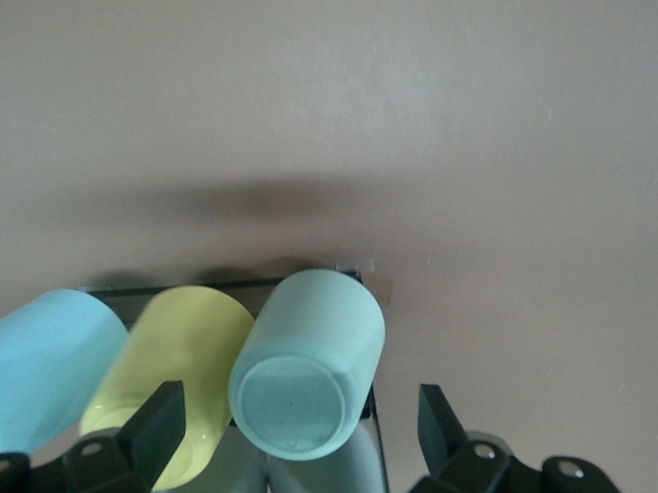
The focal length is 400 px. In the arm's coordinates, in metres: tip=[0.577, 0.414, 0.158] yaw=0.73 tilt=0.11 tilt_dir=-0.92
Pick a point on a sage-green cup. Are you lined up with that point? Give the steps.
Sage-green cup: at (309, 358)
Going straight down, the gripper lands at: (305, 390)
Gap right in the image ≈ 0.002 m
Gap up in the image ≈ 0.014 m
Image right, in the arm's axes = (cos(yaw), sin(yaw)) = (cos(0.73), sin(0.73)) = (0.745, 0.667)
Image up, in the arm's axes = (-sin(yaw), cos(yaw)) = (-0.667, 0.745)
Move = gap right × image right + gap up × image up = 0.002 × (0.745, 0.667) + 0.014 × (-0.667, 0.745) = (-0.008, 0.012) m
Goal = tip + move = (0.577, 0.414) + (-0.008, 0.012) = (0.569, 0.426) m
Length of the move = √((-0.008)² + 0.012²) = 0.014 m
Lined up (within 0.02 m)? 0.014 < 0.02, so yes
